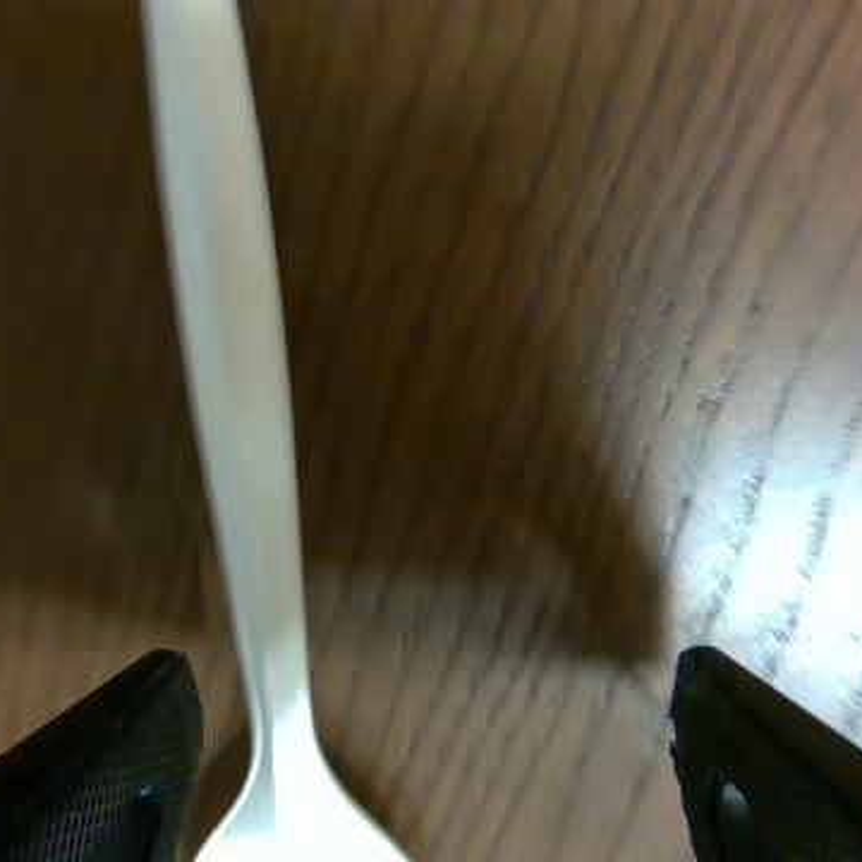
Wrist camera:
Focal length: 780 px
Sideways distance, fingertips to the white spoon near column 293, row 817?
18 mm to the left
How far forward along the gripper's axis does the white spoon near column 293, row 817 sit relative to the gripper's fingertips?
6 mm
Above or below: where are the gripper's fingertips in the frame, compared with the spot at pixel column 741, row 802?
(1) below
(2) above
(2) above
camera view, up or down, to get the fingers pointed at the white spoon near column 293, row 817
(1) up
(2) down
(2) down
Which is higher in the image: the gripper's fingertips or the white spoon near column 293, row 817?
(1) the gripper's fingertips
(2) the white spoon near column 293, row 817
(1) the gripper's fingertips
